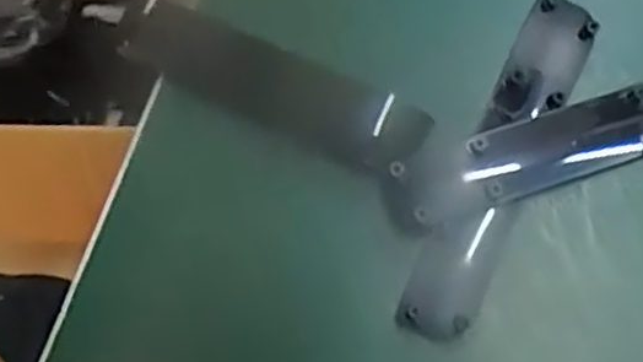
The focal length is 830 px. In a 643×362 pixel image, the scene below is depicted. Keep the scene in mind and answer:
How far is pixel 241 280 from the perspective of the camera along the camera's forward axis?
247 millimetres

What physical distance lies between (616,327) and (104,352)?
146 mm

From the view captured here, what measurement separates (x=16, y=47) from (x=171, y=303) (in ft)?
2.81

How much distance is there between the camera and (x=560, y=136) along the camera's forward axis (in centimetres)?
23.6

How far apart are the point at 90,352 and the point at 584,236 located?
14.5cm

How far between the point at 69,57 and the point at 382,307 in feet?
2.98

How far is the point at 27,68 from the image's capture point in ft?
3.51

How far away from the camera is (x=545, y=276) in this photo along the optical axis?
0.23m

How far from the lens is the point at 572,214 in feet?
0.76

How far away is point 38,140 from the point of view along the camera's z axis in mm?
801

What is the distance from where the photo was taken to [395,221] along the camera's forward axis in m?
0.24

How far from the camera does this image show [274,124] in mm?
250

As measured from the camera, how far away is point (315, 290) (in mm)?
242

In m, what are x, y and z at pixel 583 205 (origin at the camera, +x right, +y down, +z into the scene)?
(0.074, 0.007, 0.232)

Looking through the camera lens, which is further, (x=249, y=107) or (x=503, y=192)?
(x=249, y=107)

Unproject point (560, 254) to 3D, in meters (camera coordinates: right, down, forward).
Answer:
(0.068, 0.021, 0.231)

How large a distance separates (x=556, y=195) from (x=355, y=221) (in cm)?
5.8

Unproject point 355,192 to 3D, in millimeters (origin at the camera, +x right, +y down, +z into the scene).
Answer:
(10, 3, 243)
